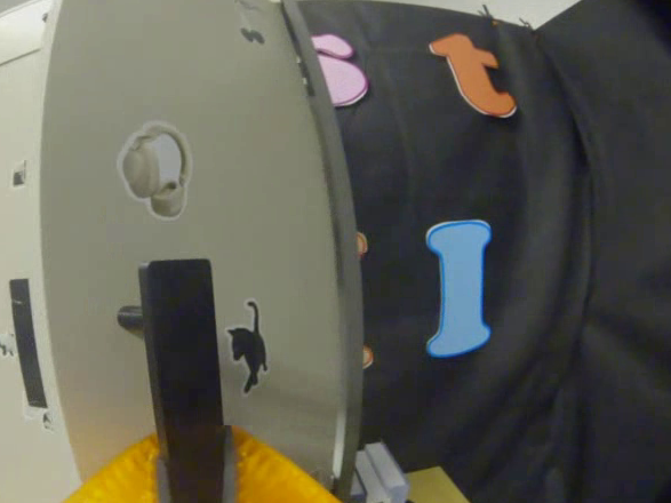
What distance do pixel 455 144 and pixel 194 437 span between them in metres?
0.456

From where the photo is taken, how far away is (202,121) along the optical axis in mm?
161

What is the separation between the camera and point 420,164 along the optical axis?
0.443m

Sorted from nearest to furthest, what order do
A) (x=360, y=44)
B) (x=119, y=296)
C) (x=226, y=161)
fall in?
1. (x=119, y=296)
2. (x=226, y=161)
3. (x=360, y=44)

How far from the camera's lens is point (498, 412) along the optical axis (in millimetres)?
484

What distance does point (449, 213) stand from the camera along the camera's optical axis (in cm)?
44.8

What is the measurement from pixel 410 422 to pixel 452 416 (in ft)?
0.218

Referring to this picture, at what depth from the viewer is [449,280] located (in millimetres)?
453

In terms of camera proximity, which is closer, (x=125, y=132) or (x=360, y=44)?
(x=125, y=132)

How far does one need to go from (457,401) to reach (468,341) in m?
0.104

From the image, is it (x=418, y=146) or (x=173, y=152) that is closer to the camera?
(x=173, y=152)

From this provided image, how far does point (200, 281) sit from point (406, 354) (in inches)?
15.27

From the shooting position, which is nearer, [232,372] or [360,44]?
[232,372]

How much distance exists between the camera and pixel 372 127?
44.0cm

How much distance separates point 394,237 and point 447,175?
0.376 ft

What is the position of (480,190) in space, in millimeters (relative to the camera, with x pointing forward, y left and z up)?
(448, -195, 89)

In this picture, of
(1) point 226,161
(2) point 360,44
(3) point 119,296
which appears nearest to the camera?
(3) point 119,296

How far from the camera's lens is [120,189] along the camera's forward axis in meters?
0.132

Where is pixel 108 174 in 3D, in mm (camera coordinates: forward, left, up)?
(129, 92, 40)

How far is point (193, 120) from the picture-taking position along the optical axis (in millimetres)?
158

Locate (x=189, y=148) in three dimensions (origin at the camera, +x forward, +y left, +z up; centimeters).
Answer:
(15.5, 6.5, 5.6)

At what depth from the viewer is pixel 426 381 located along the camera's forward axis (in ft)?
1.516

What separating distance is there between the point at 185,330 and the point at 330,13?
0.541 meters
